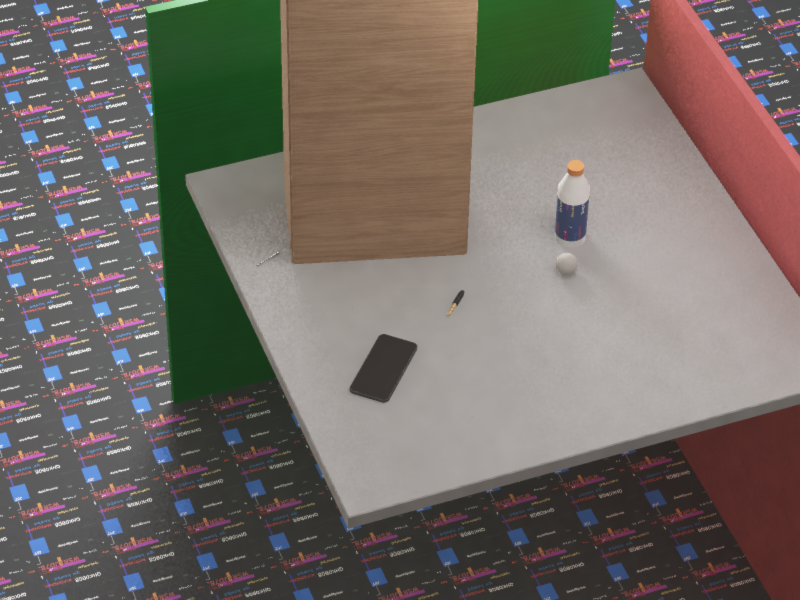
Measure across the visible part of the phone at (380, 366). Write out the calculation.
Real size ≈ 7.1 cm
Edge pixels: (366, 358), (400, 377)
Size in the image = √((400 − 366)² + (377 − 358)²) = 39 px
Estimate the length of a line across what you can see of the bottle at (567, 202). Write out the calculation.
Real size ≈ 5.6 cm
Edge pixels: (557, 202), (588, 204)
Size in the image = √((588 − 557)² + (204 − 202)²) = 31 px
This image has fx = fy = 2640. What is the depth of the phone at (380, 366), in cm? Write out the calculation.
Distance from the camera = focal length × real size ÷ size in the image = 2640 × 7.1 ÷ 39 = 480.6 cm
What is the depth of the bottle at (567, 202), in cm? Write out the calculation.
Distance from the camera = focal length × real size ÷ size in the image = 2640 × 5.6 ÷ 31 = 476.9 cm
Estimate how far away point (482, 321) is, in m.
4.654
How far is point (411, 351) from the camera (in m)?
4.587
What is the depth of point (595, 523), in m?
5.351
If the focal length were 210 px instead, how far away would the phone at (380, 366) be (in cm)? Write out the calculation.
Distance from the camera = focal length × real size ÷ size in the image = 210 × 7.1 ÷ 39 = 38.2 cm
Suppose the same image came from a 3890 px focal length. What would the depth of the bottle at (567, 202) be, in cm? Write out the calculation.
Distance from the camera = focal length × real size ÷ size in the image = 3890 × 5.6 ÷ 31 = 702.7 cm
